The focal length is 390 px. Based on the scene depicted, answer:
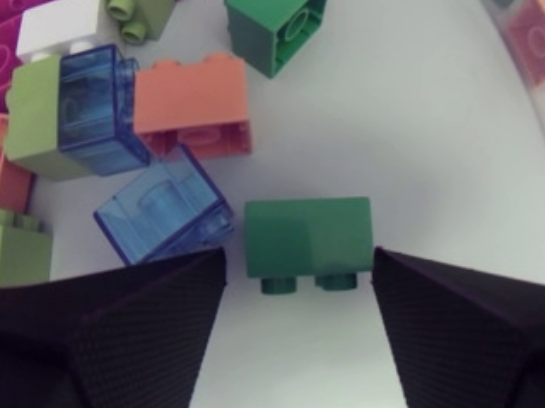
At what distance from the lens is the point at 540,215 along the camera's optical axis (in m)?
0.128

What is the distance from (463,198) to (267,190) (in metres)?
0.071

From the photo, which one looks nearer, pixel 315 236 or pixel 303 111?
pixel 315 236

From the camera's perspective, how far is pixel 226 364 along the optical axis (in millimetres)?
120

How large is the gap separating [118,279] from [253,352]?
0.191 feet

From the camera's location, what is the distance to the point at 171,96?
0.100 m

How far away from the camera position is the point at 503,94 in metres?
0.136

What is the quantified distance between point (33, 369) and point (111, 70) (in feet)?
0.278

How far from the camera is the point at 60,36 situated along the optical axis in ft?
0.336

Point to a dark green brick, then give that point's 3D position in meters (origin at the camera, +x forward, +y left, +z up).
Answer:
(306, 231), at (0.111, -0.010, -0.008)

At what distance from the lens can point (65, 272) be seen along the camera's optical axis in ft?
0.402

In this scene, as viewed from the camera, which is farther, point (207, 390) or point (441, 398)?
point (207, 390)

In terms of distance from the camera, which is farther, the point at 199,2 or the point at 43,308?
the point at 199,2

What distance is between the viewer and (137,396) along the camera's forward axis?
6.9 cm

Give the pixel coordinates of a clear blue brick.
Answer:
(166,204)

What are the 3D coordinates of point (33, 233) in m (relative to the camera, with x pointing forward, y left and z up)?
(0.110, 0.079, -0.012)

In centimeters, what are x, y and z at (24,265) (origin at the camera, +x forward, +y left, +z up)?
(10.5, 7.9, -2.2)

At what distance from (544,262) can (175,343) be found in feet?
0.443

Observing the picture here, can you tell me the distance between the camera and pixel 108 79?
0.102m
